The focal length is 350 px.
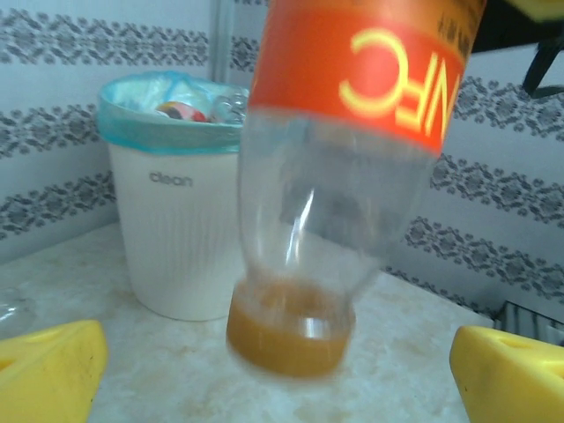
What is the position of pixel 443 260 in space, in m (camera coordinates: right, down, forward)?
(0.337, 0.092, 0.693)

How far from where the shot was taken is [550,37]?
11.5 centimetres

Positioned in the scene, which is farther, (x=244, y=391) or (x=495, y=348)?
(x=244, y=391)

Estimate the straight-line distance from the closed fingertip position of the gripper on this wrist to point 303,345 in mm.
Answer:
8

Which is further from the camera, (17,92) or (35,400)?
(17,92)

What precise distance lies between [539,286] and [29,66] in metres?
0.917

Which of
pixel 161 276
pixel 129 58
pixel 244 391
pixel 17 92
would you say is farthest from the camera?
pixel 129 58

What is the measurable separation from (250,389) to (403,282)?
378 millimetres

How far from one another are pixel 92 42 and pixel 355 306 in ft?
2.051

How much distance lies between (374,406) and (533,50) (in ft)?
1.845

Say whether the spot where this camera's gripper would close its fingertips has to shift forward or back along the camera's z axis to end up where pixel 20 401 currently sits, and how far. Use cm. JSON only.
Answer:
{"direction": "back", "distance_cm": 2.9}

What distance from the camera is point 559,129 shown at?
531mm

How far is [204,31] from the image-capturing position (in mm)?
762

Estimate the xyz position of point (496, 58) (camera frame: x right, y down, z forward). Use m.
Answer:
(0.350, -0.247, 0.544)

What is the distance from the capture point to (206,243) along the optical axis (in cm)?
43.8

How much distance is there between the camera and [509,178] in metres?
0.587

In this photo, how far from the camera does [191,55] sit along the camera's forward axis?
756mm

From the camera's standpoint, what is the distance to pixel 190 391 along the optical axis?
0.411 metres

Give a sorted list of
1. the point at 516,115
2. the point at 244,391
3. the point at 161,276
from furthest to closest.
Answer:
the point at 516,115
the point at 161,276
the point at 244,391

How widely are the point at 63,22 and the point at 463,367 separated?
669 mm

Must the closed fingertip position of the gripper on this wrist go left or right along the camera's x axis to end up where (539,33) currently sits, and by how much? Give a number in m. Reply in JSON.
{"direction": "right", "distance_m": 0.088}

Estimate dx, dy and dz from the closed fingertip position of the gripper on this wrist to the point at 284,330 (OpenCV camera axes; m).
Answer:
(0.001, -0.002, 0.003)

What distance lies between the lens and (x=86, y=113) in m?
0.608

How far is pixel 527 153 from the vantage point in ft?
1.845

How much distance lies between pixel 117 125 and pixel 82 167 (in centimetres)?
33.8

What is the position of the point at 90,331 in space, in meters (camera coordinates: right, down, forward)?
(-0.047, 0.030, 0.087)

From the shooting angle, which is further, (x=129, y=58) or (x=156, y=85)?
(x=129, y=58)
